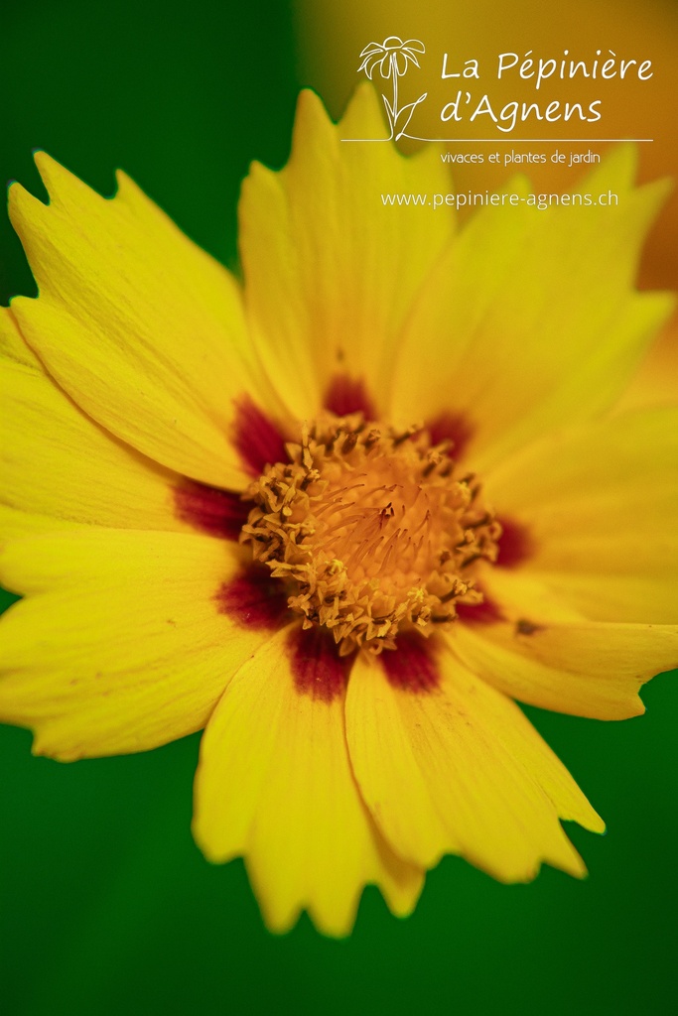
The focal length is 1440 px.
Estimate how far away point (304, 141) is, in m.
0.09
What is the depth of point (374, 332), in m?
0.09
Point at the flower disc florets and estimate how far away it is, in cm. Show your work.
Pixel: (369, 532)
Edges: (259, 476), (480, 594)
Size in the image = sqrt((480 - 259)^2 + (594 - 476)^2) = 251 px
True size: about 1.5 cm
Distance from the camera = focal length * true size / size in the image = 1440 * 1.5 / 251 = 8.6 cm
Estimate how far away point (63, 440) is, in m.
0.08
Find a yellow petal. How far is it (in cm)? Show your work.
Pixel: (135, 323)
Edges: (38, 153), (239, 484)
Size in the image = sqrt((239 - 38)^2 + (484 - 153)^2) = 387 px
True size: about 2.2 cm
Distance from the camera = focal length * true size / size in the image = 1440 * 2.2 / 387 = 8.2 cm
